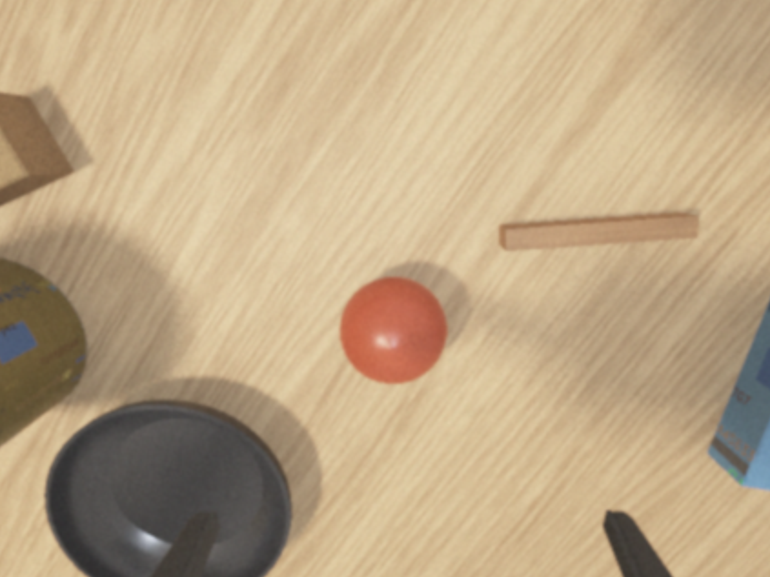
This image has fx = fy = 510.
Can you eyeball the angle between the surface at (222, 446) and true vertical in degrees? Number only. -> 90
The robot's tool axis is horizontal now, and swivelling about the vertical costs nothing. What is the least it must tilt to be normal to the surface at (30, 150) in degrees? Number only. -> 0
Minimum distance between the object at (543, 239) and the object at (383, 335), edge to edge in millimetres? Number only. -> 31
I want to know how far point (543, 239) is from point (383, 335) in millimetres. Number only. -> 70
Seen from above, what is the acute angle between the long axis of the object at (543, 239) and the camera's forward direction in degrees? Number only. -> 82
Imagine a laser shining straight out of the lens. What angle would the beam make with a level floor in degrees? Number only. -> 75
